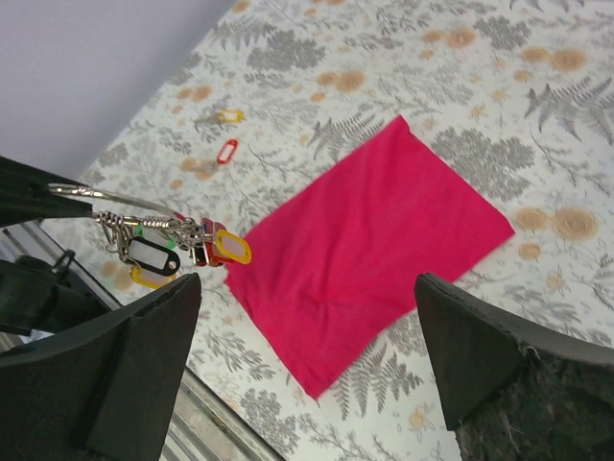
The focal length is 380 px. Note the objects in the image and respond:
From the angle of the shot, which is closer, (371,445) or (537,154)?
(371,445)

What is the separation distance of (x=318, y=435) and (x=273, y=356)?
96mm

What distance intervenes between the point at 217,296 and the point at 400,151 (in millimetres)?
299

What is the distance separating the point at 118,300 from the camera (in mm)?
536

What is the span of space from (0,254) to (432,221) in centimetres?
72.8

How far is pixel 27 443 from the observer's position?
0.204 feet

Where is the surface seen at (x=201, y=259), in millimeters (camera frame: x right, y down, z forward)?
(-85, 20, 295)

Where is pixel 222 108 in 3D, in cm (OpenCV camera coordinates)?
(-15.2, -21.9, 64.7)

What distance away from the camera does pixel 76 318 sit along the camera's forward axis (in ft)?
1.647

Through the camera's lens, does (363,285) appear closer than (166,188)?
Yes

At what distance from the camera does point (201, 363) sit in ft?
1.488

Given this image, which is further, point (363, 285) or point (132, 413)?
point (363, 285)

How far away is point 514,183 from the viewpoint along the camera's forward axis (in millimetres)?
431

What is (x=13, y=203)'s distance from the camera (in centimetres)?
18.0

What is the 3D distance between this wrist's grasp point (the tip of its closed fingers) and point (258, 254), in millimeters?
324

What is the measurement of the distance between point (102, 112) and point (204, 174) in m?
0.321

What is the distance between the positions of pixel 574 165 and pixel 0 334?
837 millimetres

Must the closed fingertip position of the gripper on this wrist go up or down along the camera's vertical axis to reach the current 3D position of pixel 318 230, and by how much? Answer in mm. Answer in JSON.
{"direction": "up", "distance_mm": 25}

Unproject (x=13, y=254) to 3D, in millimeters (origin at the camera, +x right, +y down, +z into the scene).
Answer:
(-517, 35, 648)

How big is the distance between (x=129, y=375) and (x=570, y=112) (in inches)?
21.18

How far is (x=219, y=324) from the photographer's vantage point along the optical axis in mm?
470

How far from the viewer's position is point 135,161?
65.6 cm

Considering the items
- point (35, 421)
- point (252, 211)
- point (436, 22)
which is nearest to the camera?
point (35, 421)

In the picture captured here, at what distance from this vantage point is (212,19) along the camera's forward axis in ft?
2.666

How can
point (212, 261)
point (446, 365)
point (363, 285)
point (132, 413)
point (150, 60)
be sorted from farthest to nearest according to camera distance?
point (150, 60) > point (363, 285) > point (212, 261) > point (446, 365) > point (132, 413)

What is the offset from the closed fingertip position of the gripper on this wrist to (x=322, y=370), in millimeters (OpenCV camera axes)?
(14, 124, 247)

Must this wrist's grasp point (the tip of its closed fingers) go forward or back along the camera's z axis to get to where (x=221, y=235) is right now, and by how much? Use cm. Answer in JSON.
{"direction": "forward", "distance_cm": 15.0}
